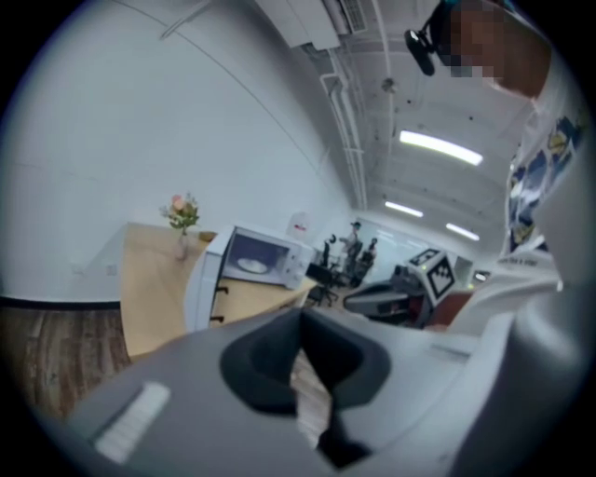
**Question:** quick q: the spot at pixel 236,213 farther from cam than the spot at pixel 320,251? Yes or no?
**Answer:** no

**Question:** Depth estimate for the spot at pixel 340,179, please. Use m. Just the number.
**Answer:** 3.32

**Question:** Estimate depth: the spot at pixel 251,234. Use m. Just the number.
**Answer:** 0.59

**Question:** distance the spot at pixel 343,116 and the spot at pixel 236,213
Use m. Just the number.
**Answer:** 1.97

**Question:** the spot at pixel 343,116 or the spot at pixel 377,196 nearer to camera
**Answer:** spot at pixel 343,116

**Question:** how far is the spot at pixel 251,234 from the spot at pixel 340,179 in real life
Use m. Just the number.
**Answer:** 3.36

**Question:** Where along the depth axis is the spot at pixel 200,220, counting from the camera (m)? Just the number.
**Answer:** 1.06

